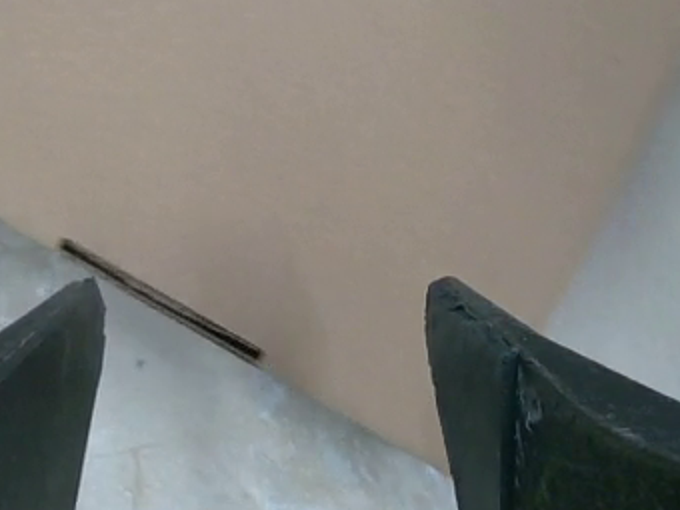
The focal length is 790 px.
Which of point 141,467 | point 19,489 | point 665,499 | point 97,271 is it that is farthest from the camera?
point 141,467

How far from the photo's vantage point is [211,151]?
0.666 ft

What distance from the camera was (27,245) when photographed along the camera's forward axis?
257 mm

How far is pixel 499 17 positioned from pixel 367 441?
14.1 cm

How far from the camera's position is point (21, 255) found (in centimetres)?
25.7

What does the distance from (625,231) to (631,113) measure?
0.073 metres

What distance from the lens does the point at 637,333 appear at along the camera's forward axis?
0.279 metres

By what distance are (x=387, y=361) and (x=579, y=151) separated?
76mm

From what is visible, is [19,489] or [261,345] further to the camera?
[261,345]

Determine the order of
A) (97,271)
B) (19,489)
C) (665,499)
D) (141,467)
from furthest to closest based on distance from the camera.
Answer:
(141,467)
(97,271)
(19,489)
(665,499)

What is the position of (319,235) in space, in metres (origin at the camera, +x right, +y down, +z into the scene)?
(-0.006, -0.005, 0.205)

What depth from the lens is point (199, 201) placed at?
0.663 feet

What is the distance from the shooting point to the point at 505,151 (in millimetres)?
212

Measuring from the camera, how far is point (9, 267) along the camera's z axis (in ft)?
0.840

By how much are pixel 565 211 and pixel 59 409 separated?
5.66 inches

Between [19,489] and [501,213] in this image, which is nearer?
[19,489]

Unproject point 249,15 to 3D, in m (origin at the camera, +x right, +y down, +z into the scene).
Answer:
(-0.025, -0.064, 0.206)

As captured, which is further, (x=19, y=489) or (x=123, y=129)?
(x=123, y=129)

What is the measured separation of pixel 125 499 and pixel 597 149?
18.1cm

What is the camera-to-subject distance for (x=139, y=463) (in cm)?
25.8

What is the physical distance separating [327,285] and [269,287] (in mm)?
15

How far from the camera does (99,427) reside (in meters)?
0.257

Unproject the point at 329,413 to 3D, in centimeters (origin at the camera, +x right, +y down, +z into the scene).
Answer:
(-0.4, 5.2, 26.5)
